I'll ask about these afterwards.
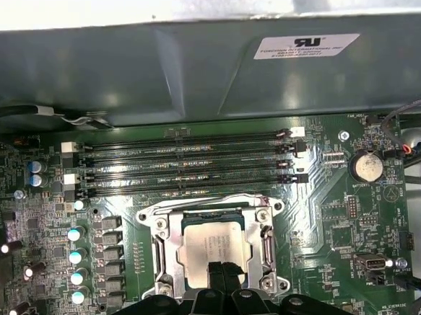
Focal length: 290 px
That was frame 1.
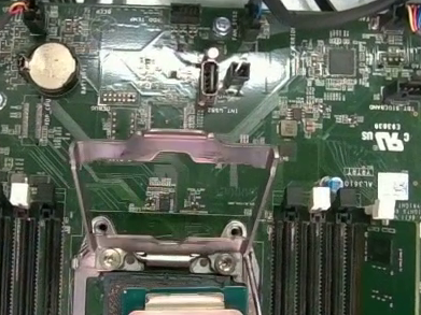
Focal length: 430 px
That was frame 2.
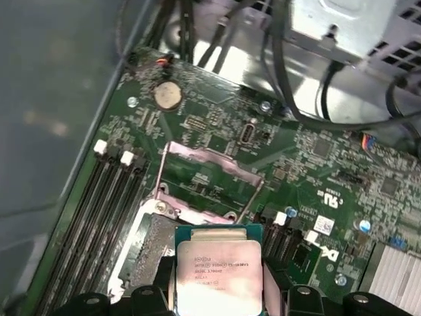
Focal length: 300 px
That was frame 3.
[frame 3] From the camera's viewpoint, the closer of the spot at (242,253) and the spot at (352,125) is the spot at (242,253).
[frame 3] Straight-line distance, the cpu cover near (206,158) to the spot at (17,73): 0.135 metres.
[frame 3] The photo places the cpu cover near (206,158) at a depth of 0.228 metres.
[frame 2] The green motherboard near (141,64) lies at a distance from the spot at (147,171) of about 0.046 metres.
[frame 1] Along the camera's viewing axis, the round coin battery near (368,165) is 0.202 metres out.
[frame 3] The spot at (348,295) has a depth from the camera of 0.111 metres.
